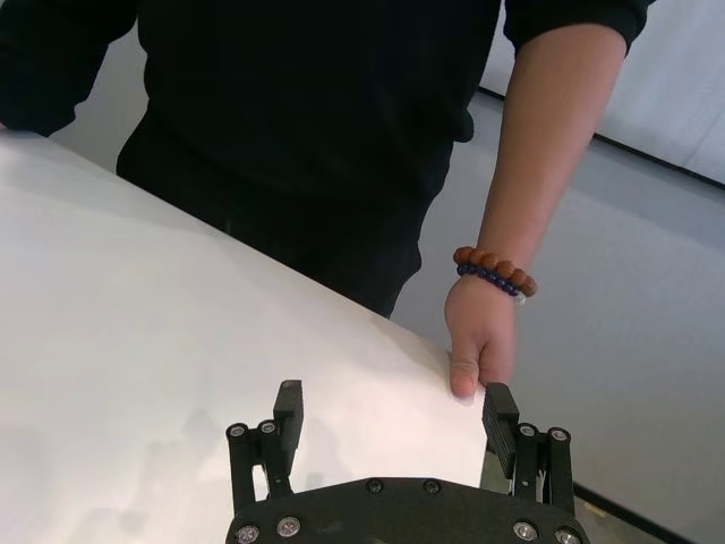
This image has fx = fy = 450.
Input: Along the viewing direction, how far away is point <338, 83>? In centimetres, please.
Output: The camera is 39 centimetres from point <338, 83>.
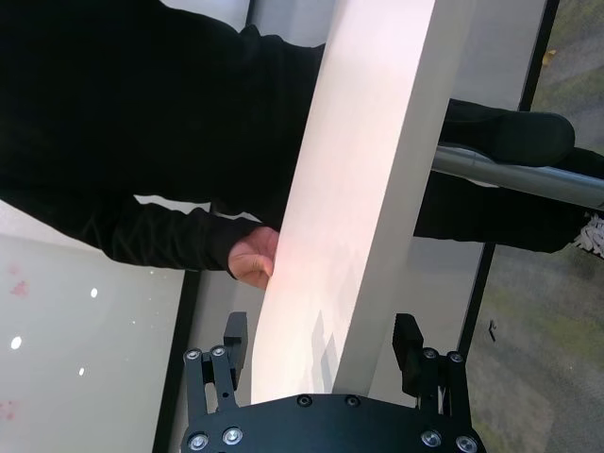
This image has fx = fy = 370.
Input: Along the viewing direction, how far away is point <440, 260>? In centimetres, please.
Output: The camera is 137 centimetres from point <440, 260>.
